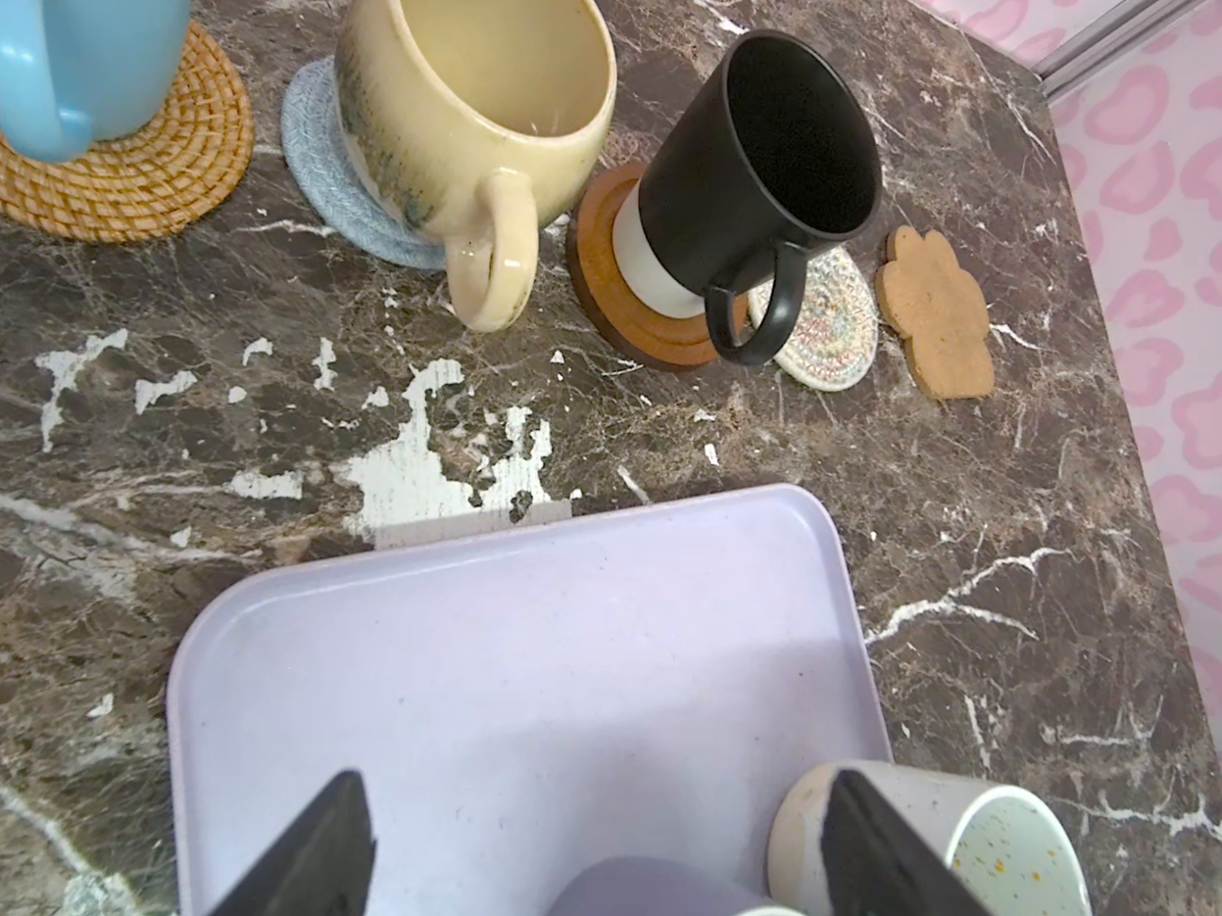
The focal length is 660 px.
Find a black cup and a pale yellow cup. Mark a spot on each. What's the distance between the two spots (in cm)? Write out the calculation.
Black cup: pixel (764, 124), depth ≈ 31.3 cm
Pale yellow cup: pixel (476, 63), depth ≈ 28.0 cm
Offset across the image ≈ 13.2 cm
Depth offset = 31.3 − 28.0 = 3.3 cm
Total distance = √(offset across the image² + depth offset²) = √(13.2² + 3.3²) = 13.6 cm
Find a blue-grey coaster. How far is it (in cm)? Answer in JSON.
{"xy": [346, 206], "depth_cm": 27.9}
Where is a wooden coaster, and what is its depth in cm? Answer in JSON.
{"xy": [156, 177], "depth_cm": 24.7}
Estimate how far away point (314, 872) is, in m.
0.07
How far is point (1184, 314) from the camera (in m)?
0.62
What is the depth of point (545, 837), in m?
0.26
